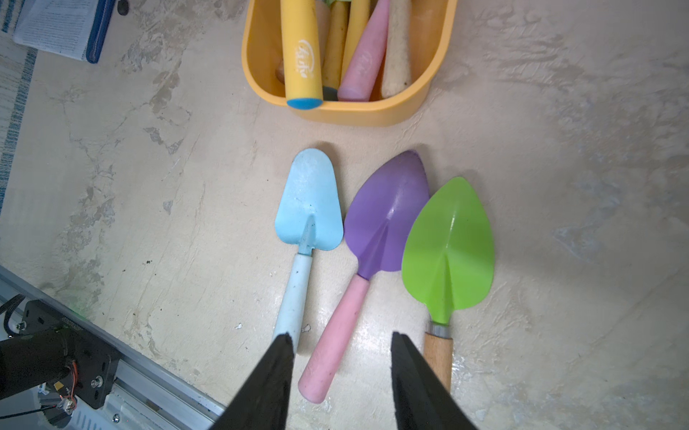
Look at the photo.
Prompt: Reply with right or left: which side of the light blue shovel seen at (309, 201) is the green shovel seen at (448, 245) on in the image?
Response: Right.

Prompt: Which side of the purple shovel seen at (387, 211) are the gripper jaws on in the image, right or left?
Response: Left.

